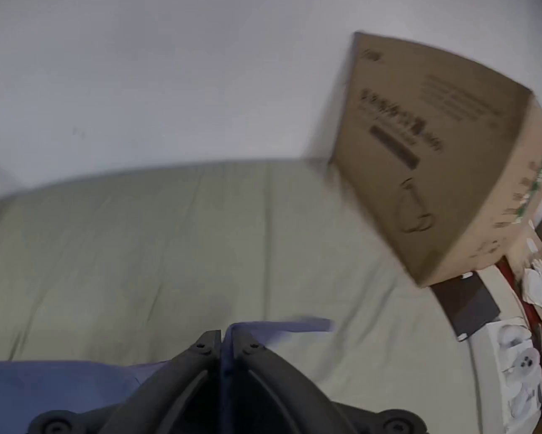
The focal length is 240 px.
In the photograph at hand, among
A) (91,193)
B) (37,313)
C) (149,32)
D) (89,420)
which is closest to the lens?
(89,420)

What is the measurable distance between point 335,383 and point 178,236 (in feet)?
1.467

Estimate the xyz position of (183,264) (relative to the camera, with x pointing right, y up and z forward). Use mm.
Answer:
(-182, -98, 464)

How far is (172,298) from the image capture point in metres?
0.402

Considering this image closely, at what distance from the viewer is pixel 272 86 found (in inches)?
27.57

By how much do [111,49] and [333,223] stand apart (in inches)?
31.73

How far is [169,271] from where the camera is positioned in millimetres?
444

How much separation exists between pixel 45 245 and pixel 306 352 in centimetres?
68.0

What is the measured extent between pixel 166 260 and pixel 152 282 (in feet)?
0.194

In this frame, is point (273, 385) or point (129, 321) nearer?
point (273, 385)

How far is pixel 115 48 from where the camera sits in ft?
1.551

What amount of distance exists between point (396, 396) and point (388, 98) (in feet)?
2.276

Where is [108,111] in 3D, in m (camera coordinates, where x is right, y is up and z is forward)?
(-0.493, 0.353, 0.586)

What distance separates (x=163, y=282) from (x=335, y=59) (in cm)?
82.9

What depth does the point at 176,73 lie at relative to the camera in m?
0.588

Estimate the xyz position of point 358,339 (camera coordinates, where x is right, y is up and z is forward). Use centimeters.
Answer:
(17.2, -22.2, 39.3)

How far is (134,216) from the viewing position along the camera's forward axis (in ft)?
1.815

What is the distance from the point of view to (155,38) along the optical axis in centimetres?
50.0

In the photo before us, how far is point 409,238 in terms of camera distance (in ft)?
1.801

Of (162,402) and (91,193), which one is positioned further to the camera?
(91,193)

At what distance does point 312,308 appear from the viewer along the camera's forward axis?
432 millimetres

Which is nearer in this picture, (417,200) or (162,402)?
(162,402)

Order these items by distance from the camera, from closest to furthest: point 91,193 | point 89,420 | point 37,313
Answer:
point 89,420
point 37,313
point 91,193
